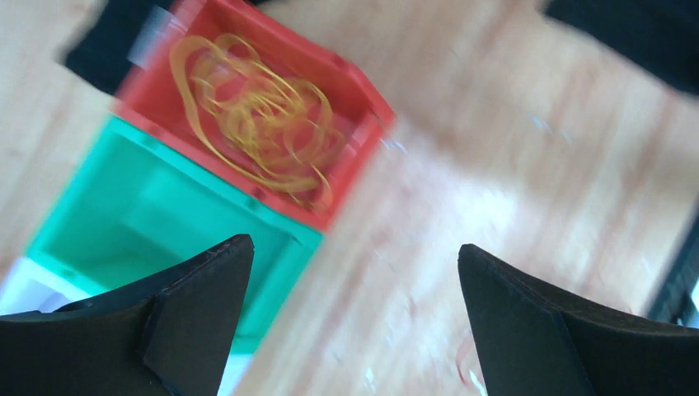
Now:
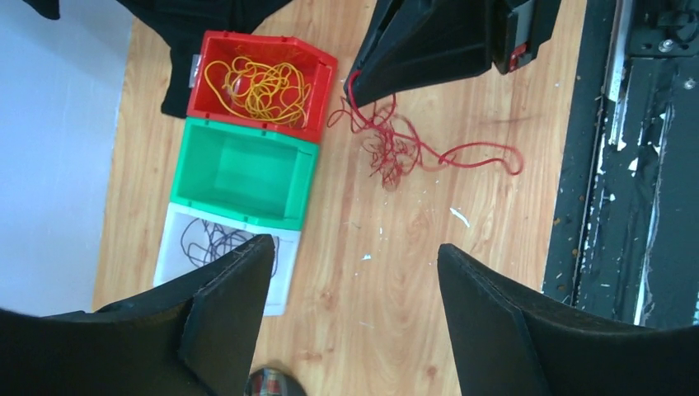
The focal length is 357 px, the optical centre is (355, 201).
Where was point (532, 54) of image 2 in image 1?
moved
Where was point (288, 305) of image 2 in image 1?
out of view
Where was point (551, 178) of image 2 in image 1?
hidden
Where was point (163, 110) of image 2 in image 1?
[65, 62]
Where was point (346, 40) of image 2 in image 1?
[411, 86]
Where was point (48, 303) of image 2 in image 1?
out of view
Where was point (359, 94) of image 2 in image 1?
moved
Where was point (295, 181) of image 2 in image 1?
[274, 284]
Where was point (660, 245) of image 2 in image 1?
out of view
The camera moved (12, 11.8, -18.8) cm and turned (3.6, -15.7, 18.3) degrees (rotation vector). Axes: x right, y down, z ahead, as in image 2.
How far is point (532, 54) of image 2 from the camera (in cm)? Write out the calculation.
Same point in image 1: it moved, so can't triangulate
Estimated depth ≈ 17.2 cm
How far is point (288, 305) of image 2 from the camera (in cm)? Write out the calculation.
Same point in image 1: out of view, so can't triangulate
Estimated depth ≈ 52.6 cm
